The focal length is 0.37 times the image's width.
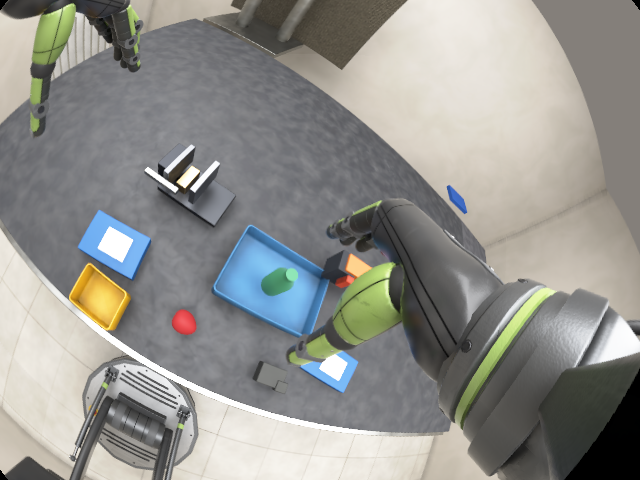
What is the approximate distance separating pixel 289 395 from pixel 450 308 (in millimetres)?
493

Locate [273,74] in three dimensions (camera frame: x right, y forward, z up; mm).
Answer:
(-193, 808, 688)

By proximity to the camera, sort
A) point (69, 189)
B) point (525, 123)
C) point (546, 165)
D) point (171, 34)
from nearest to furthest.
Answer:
point (69, 189)
point (171, 34)
point (525, 123)
point (546, 165)

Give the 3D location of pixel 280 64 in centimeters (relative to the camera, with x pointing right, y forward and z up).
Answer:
(-18.0, 86.8, 80.1)

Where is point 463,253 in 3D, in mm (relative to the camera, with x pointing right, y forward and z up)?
(56, 82, -5)

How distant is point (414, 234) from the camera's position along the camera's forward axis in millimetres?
99

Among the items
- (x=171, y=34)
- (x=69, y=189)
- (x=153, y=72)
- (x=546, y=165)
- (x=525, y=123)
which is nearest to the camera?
(x=69, y=189)

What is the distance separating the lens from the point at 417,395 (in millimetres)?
619

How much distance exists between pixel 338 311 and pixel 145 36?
1.192 m

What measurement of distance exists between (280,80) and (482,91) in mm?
1491

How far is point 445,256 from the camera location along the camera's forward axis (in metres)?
0.080

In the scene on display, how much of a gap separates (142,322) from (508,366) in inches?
19.36

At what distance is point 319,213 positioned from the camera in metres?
0.662

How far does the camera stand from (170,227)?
42.7 cm

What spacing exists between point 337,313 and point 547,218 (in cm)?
296.5

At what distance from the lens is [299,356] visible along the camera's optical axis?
0.139 meters

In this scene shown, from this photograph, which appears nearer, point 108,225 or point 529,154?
point 108,225

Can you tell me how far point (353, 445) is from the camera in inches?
46.72

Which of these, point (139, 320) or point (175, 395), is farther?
point (175, 395)

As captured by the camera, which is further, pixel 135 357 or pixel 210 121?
pixel 210 121

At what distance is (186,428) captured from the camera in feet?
2.074

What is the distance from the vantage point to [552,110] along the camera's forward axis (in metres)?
1.006

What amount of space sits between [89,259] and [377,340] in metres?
0.724
